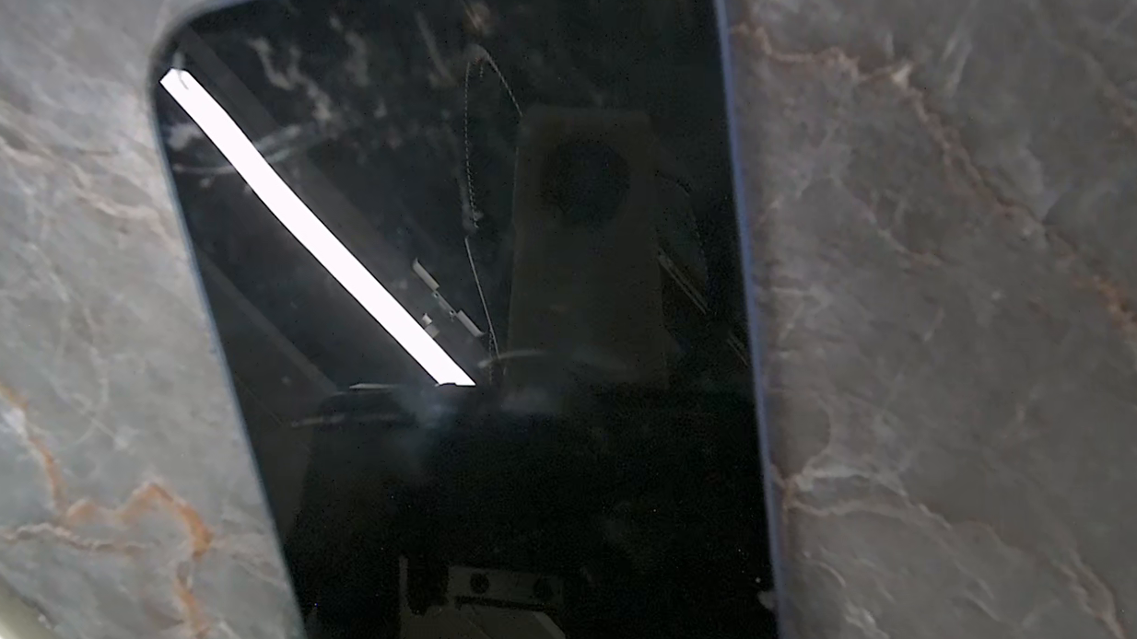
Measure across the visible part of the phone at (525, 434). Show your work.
True size ~ 7.6 cm
Endpoints: (256, 461), (762, 412)
Size in pixels = sqrt((762 - 256)**2 + (461 - 412)**2) = 508 px
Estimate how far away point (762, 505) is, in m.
0.095
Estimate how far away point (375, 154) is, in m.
0.081
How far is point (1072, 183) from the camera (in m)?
0.085
